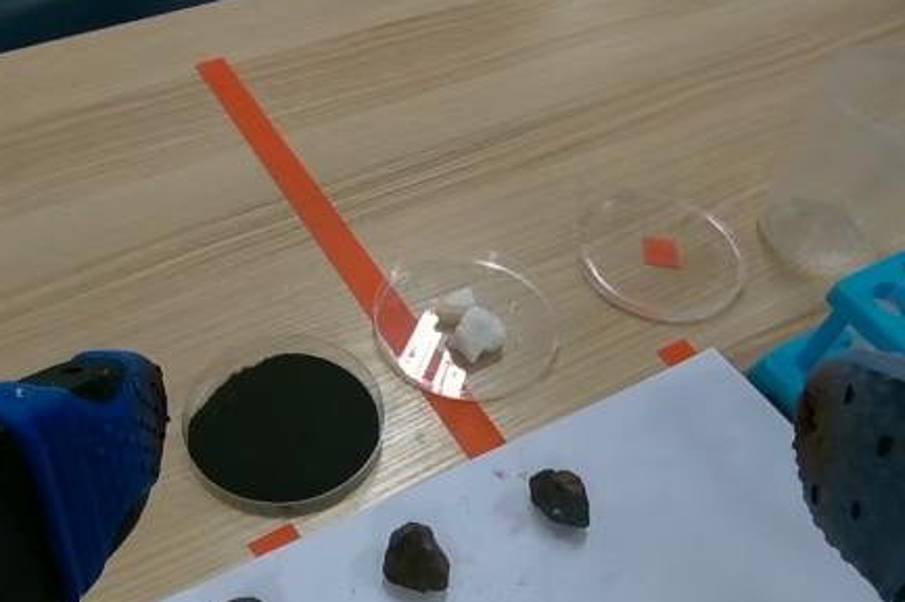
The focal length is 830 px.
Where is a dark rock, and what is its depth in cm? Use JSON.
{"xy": [416, 565], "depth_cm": 31.9}
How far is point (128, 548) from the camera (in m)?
0.33
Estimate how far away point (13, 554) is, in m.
0.09
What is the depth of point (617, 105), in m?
0.53
